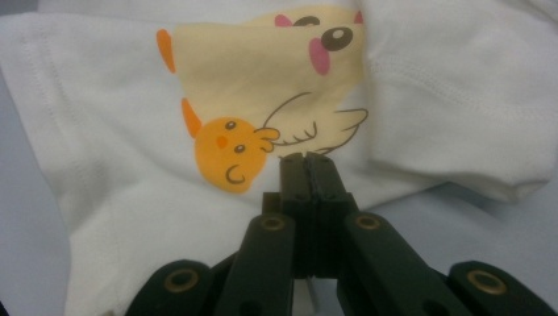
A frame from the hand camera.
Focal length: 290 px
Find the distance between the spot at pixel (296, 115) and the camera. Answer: approx. 4.3 in
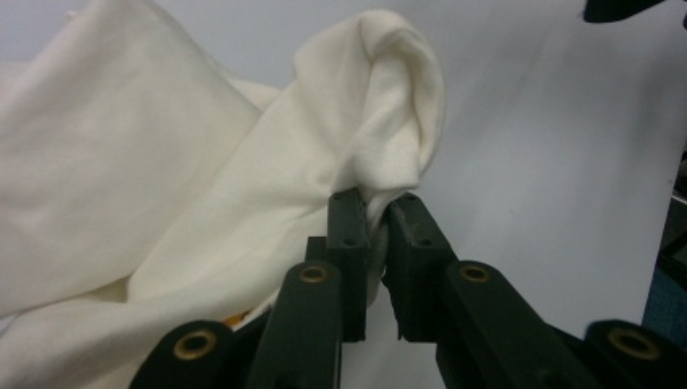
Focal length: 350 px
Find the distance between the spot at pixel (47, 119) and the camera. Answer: approx. 5.4 in
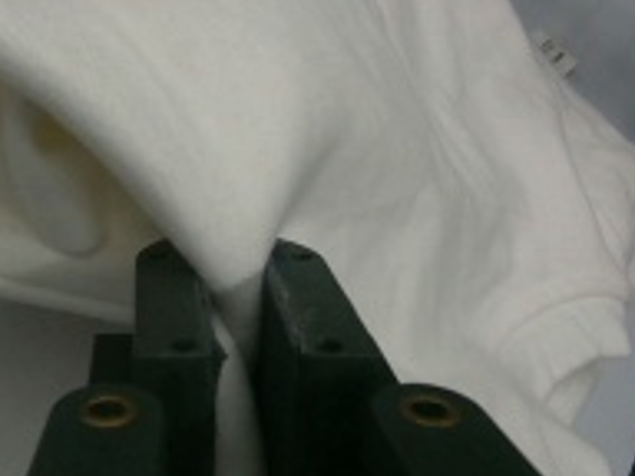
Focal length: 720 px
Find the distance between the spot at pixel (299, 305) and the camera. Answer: approx. 3.5 in
